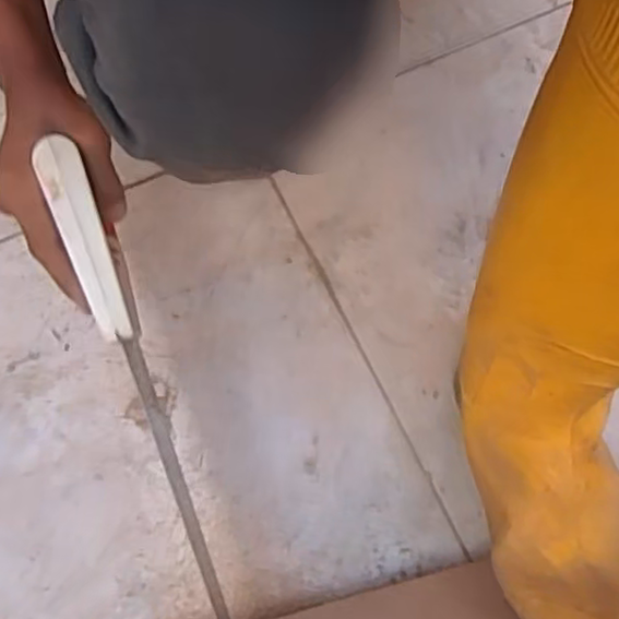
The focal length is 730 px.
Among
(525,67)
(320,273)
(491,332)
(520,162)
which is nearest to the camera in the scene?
(520,162)

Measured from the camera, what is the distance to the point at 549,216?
0.336m

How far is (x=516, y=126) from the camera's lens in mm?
651

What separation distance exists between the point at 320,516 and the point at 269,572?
0.179 ft

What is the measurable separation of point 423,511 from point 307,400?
119mm

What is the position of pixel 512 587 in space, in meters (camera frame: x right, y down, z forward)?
(0.118, 0.162, 0.444)

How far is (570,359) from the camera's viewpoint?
0.385 metres

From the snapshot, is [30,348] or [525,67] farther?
[525,67]

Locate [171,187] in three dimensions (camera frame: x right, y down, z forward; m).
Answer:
(-0.113, -0.101, 0.588)

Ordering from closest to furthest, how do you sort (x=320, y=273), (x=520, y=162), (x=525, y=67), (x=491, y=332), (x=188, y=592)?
(x=520, y=162)
(x=491, y=332)
(x=188, y=592)
(x=320, y=273)
(x=525, y=67)

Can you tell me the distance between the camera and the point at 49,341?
56.2cm

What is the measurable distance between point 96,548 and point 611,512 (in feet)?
1.144

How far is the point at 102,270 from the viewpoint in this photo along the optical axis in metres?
0.415

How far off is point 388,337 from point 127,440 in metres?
0.221

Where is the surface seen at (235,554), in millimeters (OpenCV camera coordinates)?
(-55, 179, 541)

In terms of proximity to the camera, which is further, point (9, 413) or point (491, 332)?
point (9, 413)

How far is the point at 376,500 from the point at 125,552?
0.624ft

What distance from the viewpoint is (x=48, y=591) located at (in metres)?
0.520

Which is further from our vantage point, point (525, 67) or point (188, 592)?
point (525, 67)

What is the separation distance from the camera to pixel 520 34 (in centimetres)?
67.4

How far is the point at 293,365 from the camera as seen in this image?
0.583m

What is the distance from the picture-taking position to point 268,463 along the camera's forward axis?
1.837 ft

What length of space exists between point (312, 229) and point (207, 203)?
9.0cm
